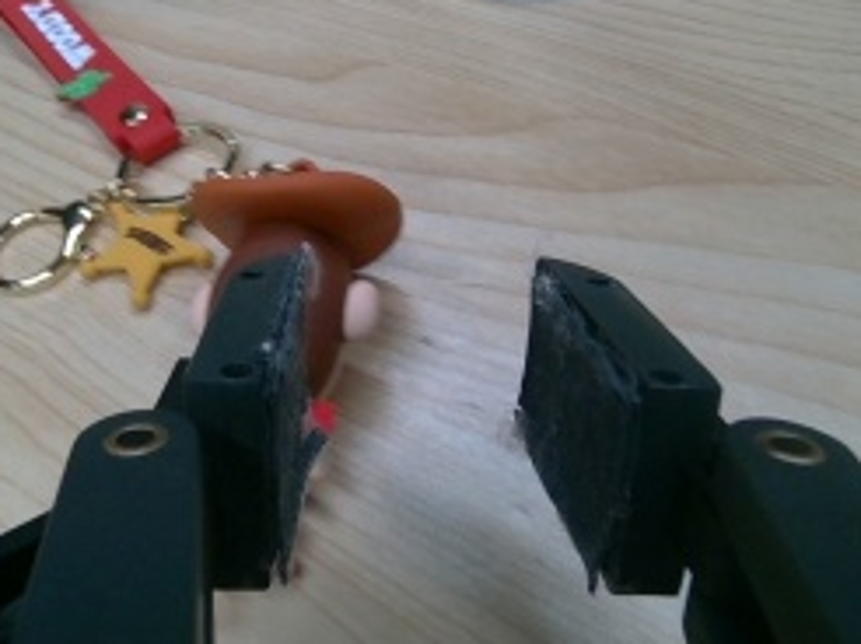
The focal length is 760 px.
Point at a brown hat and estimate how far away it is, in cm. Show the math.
Position in the image: (337, 204)
Edges: (198, 191), (401, 229)
Span in the image = √((401 − 198)² + (229 − 191)²) = 207 px
Actual span ≈ 3.6 cm
Distance = focal length × actual span ÷ span in the image = 760 × 3.6 ÷ 207 = 13.2 cm
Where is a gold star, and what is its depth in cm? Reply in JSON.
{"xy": [148, 250], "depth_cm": 17.1}
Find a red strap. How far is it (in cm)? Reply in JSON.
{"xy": [96, 75], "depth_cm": 20.2}
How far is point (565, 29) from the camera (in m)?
0.201
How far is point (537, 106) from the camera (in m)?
0.185
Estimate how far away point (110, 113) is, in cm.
19.3
